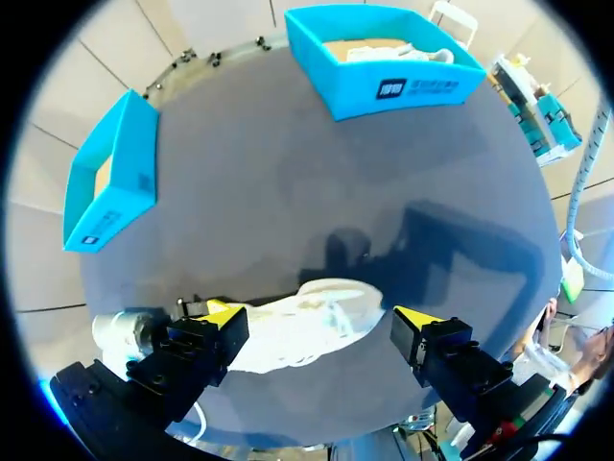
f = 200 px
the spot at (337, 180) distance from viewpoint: 32.5 centimetres.
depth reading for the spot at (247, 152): 33.2 centimetres.
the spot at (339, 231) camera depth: 31.8 centimetres.
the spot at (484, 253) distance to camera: 31.1 centimetres.
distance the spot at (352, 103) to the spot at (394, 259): 27.6 centimetres.
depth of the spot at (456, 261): 31.1 centimetres.
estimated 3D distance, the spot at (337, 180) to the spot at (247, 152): 17.2 centimetres.
